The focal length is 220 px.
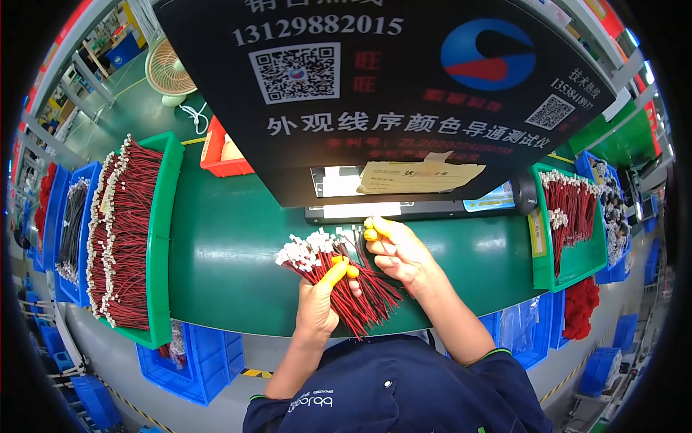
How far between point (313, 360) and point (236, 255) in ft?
0.722

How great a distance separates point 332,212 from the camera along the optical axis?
0.322 m

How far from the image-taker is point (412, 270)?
29.0cm

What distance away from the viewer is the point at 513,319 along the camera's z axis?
0.668 meters

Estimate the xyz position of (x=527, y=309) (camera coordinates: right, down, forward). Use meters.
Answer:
(0.911, 0.470, 0.739)

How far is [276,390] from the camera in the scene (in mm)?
274

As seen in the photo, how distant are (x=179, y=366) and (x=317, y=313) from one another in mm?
973

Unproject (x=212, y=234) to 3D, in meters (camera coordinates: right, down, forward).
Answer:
(-0.251, 0.037, 0.366)

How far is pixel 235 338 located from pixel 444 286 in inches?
43.04

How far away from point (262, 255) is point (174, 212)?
23.9 centimetres

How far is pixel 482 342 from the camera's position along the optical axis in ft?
0.859

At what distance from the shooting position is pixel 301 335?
264mm

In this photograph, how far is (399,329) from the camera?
332mm

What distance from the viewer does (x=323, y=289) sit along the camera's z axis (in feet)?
0.891

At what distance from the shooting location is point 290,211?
384 mm

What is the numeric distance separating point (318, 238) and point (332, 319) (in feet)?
0.385

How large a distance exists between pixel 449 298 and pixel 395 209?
15.7 centimetres

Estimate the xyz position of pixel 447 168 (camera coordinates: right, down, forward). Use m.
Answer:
(0.056, -0.025, 0.109)
